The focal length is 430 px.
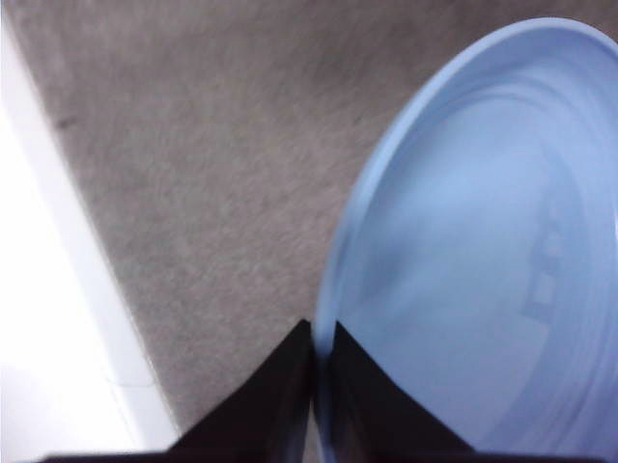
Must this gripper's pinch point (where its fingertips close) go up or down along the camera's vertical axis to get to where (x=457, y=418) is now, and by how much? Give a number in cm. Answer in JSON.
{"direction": "down", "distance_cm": 4.4}

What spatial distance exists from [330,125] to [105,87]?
110mm

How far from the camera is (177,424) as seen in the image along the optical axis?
205 mm

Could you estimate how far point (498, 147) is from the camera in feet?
0.506

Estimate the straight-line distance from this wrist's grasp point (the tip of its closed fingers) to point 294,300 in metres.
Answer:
0.092

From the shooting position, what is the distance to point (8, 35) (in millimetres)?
206

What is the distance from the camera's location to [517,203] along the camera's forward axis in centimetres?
16.6

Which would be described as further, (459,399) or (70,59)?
(70,59)

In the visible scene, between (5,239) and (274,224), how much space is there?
122mm

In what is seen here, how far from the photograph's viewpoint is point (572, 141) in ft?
0.551

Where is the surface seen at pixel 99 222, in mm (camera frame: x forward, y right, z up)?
(206, -102, 4)

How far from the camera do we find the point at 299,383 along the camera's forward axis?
92mm

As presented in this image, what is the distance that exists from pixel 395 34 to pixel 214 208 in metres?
0.133

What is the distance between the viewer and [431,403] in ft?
0.539

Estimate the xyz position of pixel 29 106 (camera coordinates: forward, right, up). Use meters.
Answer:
(0.205, -0.135, 0.058)

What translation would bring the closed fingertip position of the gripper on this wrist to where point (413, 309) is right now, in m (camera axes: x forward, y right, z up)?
(0.030, 0.033, 0.002)

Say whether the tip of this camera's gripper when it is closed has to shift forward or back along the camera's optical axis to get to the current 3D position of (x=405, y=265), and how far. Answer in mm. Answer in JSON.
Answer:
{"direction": "forward", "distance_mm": 25}

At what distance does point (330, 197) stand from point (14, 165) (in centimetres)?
14.8

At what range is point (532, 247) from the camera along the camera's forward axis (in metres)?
0.174

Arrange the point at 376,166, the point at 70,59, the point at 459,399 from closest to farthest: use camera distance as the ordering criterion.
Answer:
1. the point at 376,166
2. the point at 459,399
3. the point at 70,59

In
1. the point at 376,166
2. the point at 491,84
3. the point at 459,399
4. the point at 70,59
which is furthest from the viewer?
the point at 70,59

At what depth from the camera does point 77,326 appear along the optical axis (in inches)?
7.94

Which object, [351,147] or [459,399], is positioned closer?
[459,399]

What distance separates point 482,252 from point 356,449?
0.106 m

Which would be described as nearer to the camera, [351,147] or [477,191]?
[477,191]

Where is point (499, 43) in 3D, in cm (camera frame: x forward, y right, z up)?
(12.9, 5.4, 5.5)
